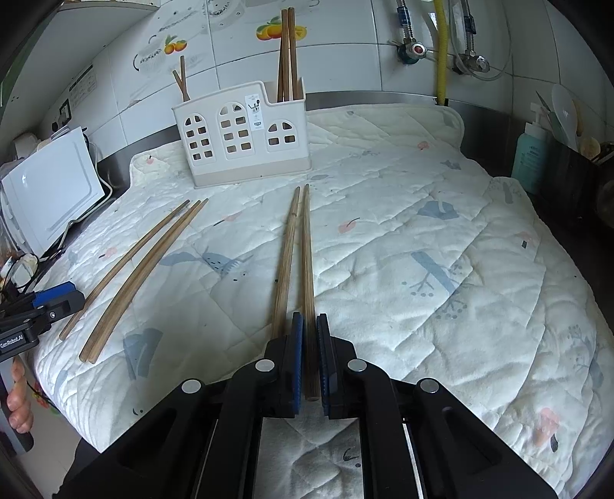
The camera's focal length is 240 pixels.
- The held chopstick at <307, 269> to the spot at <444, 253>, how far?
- 10.6 cm
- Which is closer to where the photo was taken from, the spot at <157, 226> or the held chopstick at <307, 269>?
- the held chopstick at <307, 269>
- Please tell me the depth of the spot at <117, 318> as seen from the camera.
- 14.9 cm
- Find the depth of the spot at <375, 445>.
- 4.2 cm
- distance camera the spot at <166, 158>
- 45.9 cm
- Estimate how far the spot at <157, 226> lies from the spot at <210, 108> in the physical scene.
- 17.5 cm
